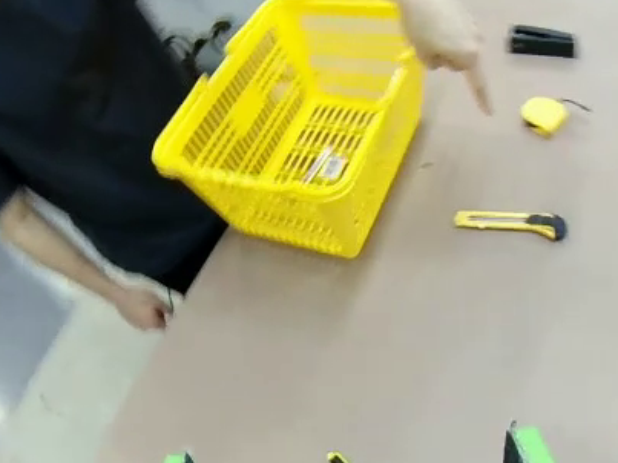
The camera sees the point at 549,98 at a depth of 0.80 meters.
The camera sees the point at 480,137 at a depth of 0.79 meters.
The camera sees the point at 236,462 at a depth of 0.60 meters.
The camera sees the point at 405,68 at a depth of 0.65 meters.
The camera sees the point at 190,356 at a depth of 0.69 meters.
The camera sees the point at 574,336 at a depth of 0.59 meters.
